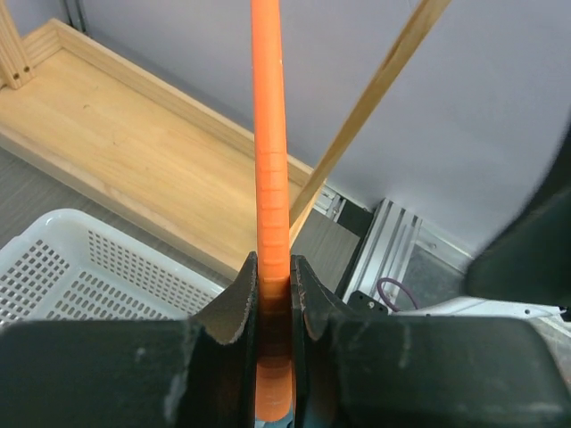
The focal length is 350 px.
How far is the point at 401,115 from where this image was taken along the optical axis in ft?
1.826

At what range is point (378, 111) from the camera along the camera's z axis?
57.0 cm

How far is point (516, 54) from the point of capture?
423 mm

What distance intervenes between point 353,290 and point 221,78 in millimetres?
466

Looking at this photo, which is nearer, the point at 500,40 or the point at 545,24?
the point at 545,24

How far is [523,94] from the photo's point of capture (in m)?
0.453

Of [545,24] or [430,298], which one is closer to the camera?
[545,24]

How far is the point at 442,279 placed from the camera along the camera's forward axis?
67.5 centimetres

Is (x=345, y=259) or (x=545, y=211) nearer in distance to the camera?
(x=545, y=211)

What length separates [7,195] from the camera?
0.525 m

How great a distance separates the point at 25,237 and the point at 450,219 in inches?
27.10

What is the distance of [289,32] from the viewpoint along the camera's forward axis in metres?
0.532

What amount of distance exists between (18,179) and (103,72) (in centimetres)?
25.3

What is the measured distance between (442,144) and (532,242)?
0.470 metres

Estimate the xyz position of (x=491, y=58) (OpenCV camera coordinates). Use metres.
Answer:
(0.259, -0.199, 0.437)

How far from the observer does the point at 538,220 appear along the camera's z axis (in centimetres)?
13.9

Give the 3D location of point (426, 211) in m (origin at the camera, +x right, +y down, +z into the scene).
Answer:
(0.281, -0.008, 0.701)
